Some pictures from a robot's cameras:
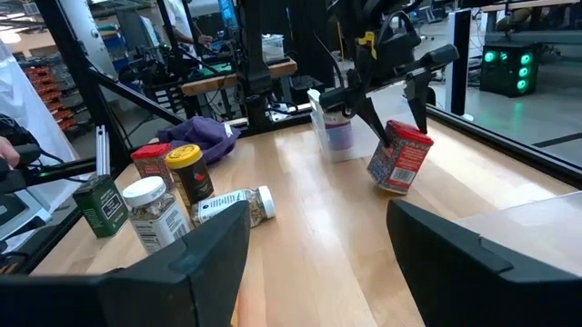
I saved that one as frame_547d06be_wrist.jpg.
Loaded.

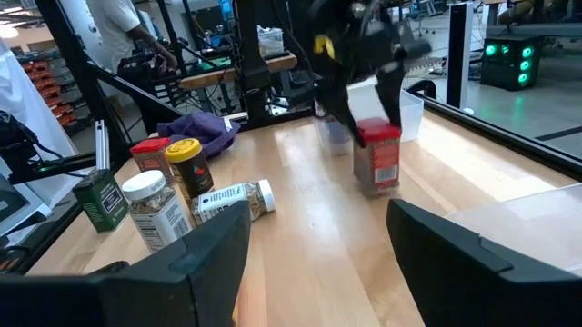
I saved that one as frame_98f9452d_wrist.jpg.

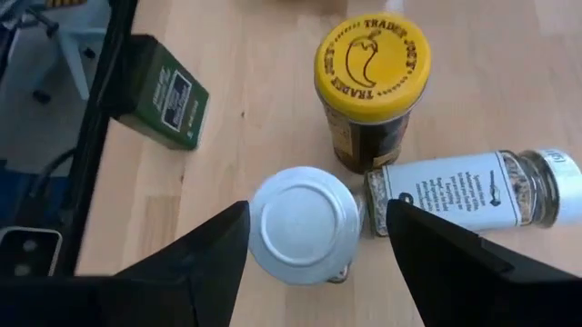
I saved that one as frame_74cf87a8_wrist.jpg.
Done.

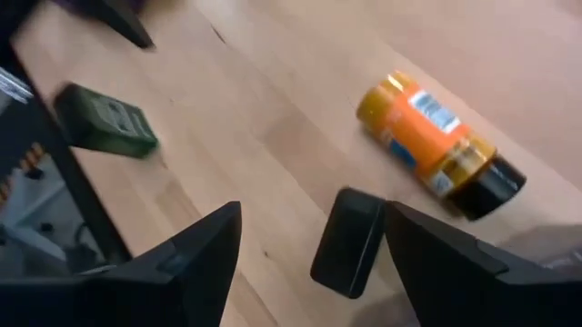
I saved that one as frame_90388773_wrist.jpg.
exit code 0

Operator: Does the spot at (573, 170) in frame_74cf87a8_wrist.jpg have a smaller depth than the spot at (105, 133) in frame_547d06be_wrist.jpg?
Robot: yes
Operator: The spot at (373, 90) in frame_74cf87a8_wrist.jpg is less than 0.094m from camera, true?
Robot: no
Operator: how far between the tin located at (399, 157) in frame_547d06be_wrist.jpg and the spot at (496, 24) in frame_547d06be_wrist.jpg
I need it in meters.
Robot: approximately 4.157m
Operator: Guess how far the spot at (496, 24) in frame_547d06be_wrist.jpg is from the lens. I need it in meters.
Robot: approximately 3.458m
